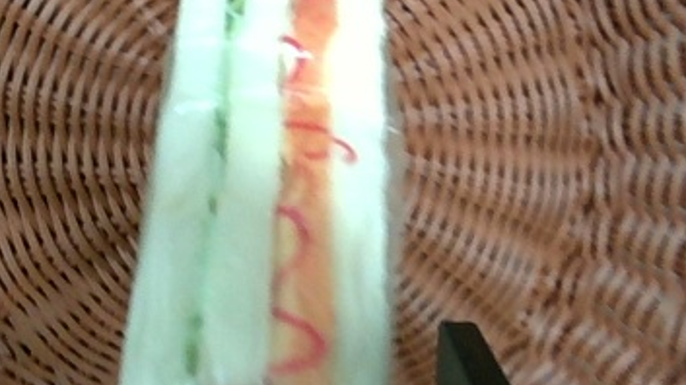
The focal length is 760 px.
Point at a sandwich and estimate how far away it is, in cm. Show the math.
Pixel: (273, 201)
Opposite edges: (147, 211), (393, 227)
Span in the image = √((393 − 147)² + (227 − 211)²) = 247 px
Real span ≈ 5.1 cm
Distance = focal length × real span ÷ span in the image = 760 × 5.1 ÷ 247 = 15.7 cm
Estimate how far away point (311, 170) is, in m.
0.157
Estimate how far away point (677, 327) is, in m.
0.213
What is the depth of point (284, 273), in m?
0.144
